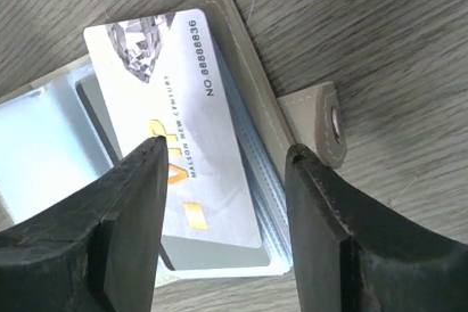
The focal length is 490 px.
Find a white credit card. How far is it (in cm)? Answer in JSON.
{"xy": [150, 51], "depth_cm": 16.3}
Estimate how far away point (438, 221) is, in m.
0.16
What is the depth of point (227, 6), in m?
0.16
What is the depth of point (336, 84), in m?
0.15
